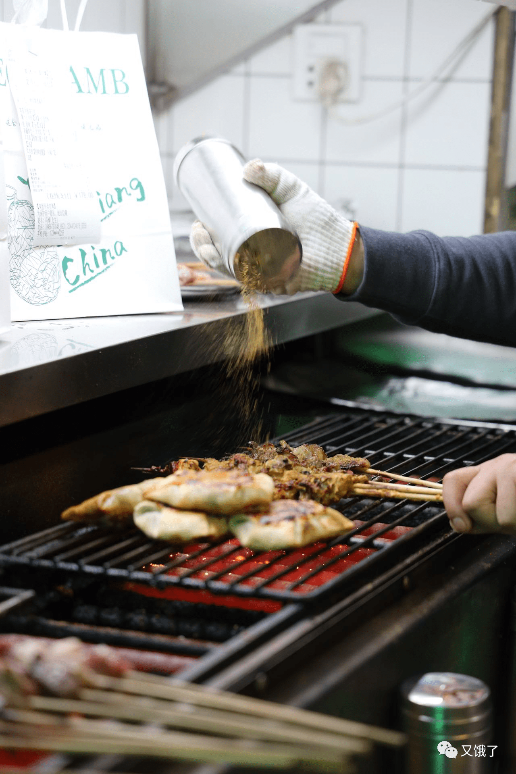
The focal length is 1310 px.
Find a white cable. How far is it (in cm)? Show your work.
Location: (427, 80)
Edges: (346, 124), (496, 9)
Apparent span = sqrt((496 - 346)^2 + (124 - 9)^2) = 189 px
Physical span ≈ 27.8 cm
Depth = focal length * physical span / apparent span = 1310 * 27.8 / 189 = 192.7 cm
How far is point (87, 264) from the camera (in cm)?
125.3
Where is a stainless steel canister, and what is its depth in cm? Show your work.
Location: (238, 213)
Edges: (188, 143), (284, 282)
Apparent span = sqrt((284 - 188)^2 + (282 - 143)^2) = 169 px
Physical span ≈ 15.2 cm
Depth = focal length * physical span / apparent span = 1310 * 15.2 / 169 = 117.8 cm
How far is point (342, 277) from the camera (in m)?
1.276
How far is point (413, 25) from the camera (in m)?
1.933
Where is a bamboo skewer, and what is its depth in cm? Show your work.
Location: (194, 719)
Edges: (32, 698), (368, 747)
Apparent span = sqrt((368 - 32)^2 + (747 - 698)^2) = 340 px
Physical span ≈ 19.8 cm
Depth = focal length * physical span / apparent span = 1310 * 19.8 / 340 = 76.3 cm
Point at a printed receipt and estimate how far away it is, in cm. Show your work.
Location: (53, 156)
Edges: (28, 51), (74, 243)
Apparent span = sqrt((74 - 28)^2 + (243 - 51)^2) = 197 px
Physical span ≈ 18.6 cm
Depth = focal length * physical span / apparent span = 1310 * 18.6 / 197 = 123.7 cm
